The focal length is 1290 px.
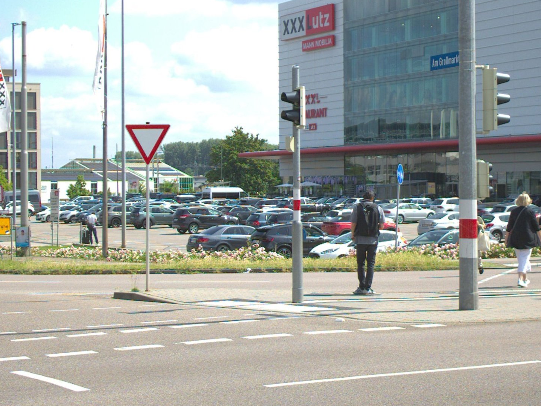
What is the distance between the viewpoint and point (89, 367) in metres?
12.1

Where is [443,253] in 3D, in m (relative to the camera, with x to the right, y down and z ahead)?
(5.05, 1.47, 37.74)

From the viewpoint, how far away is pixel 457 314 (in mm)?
16102

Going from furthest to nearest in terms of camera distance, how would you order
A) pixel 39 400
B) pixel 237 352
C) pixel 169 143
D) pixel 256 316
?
1. pixel 169 143
2. pixel 256 316
3. pixel 237 352
4. pixel 39 400

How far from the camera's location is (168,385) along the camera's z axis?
10.6 m

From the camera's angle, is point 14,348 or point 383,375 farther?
point 14,348

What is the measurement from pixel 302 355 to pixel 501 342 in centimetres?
220

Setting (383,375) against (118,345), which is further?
(118,345)

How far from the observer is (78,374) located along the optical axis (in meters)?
11.5

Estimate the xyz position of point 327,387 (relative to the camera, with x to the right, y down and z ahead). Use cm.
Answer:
(44, 143, 1009)

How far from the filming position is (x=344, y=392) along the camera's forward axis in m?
9.86

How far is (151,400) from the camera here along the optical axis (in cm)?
982

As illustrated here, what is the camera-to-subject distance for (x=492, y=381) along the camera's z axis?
10.3 meters

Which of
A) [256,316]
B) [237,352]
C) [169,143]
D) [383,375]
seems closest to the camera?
[383,375]

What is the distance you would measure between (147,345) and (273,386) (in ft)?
12.4

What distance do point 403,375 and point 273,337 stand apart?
3.31 metres

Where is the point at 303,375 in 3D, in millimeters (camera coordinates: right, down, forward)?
(275, 1438, 10848)

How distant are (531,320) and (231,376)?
5.50 metres

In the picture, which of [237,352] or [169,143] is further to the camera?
[169,143]

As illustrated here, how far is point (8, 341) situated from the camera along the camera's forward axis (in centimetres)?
1493

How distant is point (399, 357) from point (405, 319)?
3631mm

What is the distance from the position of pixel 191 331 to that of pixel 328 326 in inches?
62.9

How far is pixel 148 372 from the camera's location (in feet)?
37.6
